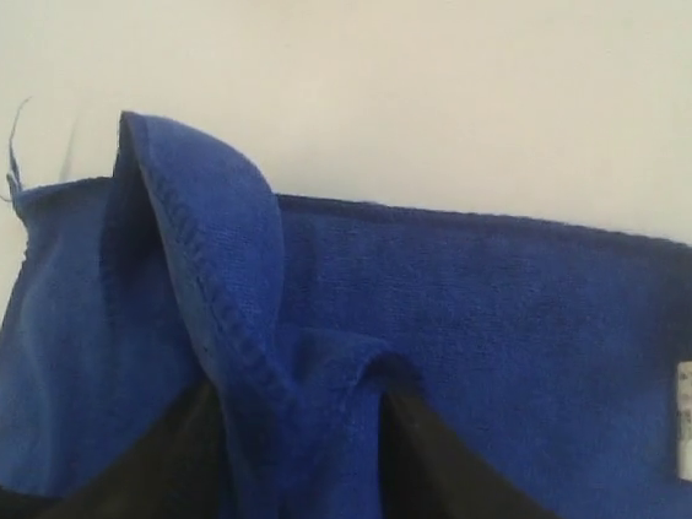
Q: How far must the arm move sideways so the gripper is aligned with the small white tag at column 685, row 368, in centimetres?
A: 9.0 cm to the right, roughly.
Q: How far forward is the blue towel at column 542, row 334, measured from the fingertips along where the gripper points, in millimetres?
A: Something like 40 mm.
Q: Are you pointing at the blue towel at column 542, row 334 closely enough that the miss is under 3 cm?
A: Nope.
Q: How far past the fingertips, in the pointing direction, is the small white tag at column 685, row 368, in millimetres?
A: 22 mm more.
